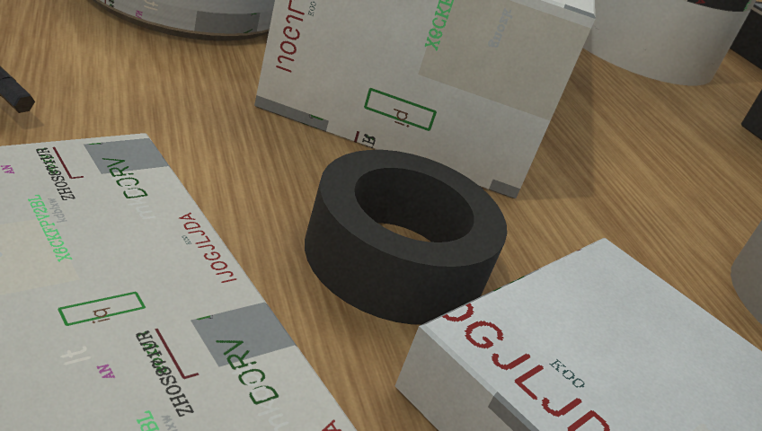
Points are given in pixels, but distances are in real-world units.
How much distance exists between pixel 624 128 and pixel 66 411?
26.7 centimetres

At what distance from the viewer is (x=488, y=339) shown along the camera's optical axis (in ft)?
0.54

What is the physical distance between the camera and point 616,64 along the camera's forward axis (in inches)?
15.31

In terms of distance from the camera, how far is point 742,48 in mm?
461

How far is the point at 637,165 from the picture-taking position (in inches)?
11.86

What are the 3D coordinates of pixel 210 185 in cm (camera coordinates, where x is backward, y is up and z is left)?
(-21.7, 0.8, 4.7)

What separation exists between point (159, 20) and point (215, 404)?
0.631 ft

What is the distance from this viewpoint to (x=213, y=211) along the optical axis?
0.682 ft

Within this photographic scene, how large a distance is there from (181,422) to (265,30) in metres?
0.21

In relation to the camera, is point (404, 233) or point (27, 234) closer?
point (27, 234)

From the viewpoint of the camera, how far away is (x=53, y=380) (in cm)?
11.8

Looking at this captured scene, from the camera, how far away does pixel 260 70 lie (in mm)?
282

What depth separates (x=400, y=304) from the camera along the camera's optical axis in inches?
7.41

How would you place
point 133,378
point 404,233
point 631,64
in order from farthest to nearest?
point 631,64
point 404,233
point 133,378

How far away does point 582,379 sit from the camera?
0.530 ft

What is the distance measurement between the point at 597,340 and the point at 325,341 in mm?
61

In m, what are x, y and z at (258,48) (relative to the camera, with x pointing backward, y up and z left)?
(-0.296, 0.063, 0.046)

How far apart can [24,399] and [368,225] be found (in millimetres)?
92

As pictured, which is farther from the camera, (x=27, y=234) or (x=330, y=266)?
(x=330, y=266)

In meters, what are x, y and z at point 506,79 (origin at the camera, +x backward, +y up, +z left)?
(-0.235, 0.041, -0.037)

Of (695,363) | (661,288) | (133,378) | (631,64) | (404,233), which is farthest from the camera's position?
(631,64)
